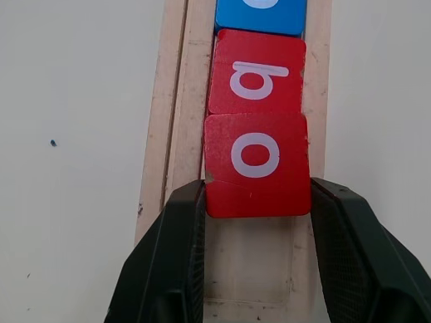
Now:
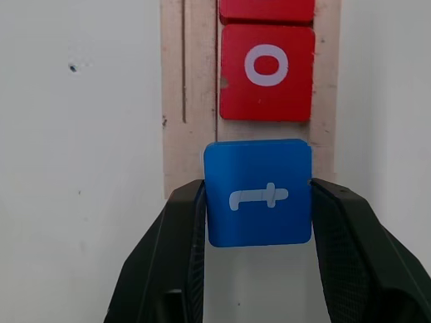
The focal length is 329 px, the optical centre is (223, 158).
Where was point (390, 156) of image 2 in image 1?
hidden
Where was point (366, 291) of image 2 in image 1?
on the gripper
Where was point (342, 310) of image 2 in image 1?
on the gripper
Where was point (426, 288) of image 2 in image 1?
on the gripper
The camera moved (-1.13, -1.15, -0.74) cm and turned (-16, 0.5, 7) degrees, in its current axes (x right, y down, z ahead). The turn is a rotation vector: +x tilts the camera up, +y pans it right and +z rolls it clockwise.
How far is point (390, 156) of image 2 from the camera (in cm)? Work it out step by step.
Same point in image 1: hidden, so can't triangulate
Estimated depth ≈ 14.7 cm
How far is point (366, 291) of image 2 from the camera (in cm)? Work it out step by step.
Same point in image 1: it moves with the camera, so can't triangulate
Estimated depth ≈ 6.2 cm
